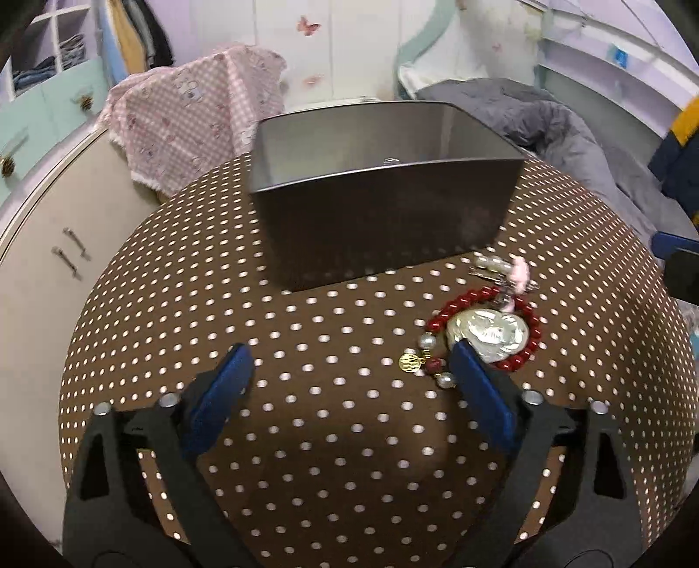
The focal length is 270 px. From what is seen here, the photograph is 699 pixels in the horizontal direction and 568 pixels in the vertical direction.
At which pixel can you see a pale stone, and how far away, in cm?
(489,334), 11.9 cm

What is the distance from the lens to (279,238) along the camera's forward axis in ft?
0.39

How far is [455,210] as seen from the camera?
13.0 centimetres

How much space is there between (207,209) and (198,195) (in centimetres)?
3.3

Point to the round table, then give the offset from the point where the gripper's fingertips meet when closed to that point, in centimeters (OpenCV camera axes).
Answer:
(306, 437), offset (-1.9, 3.7, -3.0)

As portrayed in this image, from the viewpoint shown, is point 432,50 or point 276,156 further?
point 432,50

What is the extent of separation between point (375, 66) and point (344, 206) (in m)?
1.62

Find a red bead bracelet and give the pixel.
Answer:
(465,300)

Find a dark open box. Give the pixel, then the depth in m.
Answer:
[384, 227], 0.129 m

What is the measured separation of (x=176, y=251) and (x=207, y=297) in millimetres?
62

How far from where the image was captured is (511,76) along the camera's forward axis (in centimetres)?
129.0

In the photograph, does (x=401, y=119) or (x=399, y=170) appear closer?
(x=399, y=170)

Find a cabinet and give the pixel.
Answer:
[44,262]

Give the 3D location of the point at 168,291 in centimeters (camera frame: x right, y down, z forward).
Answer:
(-12.2, 1.4, 15.2)

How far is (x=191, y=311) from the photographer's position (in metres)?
0.14

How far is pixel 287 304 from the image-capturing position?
0.14 metres

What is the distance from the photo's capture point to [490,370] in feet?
0.27

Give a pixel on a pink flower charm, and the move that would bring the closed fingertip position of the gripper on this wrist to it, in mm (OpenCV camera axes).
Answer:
(519, 267), offset (101, -37, 9)

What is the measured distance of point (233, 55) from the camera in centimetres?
59.2

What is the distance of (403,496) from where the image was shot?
81 millimetres

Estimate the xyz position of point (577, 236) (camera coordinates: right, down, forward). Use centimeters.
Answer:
(19.5, -2.9, 17.0)

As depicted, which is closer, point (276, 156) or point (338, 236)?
point (338, 236)

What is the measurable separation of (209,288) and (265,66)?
1.24 m
